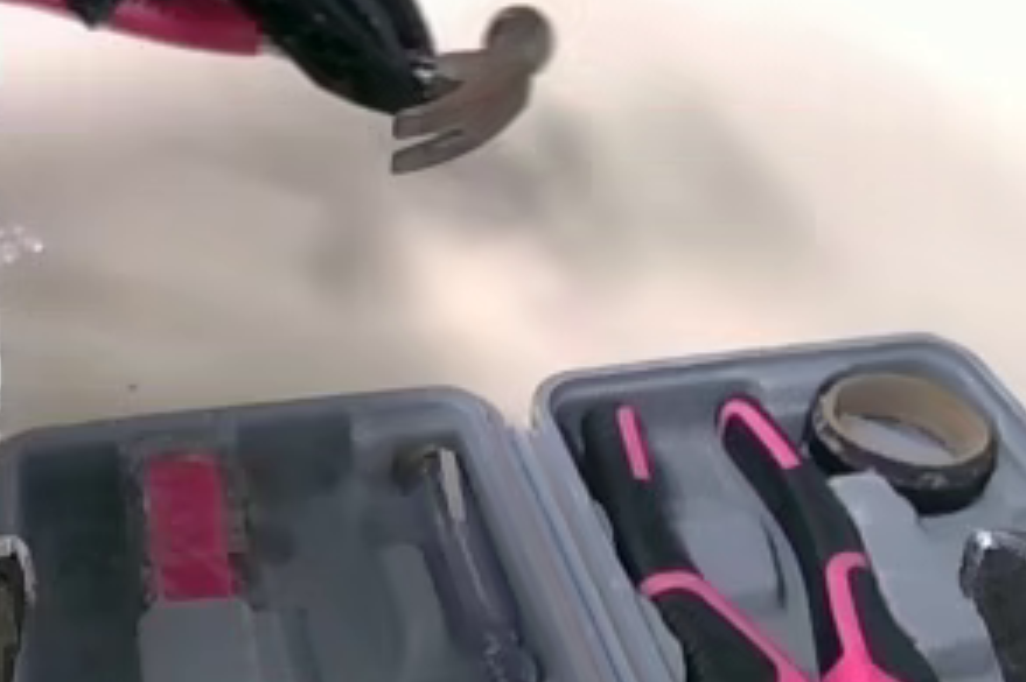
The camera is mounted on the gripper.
Input: If the photo were rotated 180 degrees, would the tape roll at pixel 908,428 be to the left or right of the small screwdriver at pixel 425,470?
Output: Left.
Input: Would a gripper moving from the small screwdriver at pixel 425,470 to the tape roll at pixel 908,428 need to go rightward in the frame?
Output: Yes.
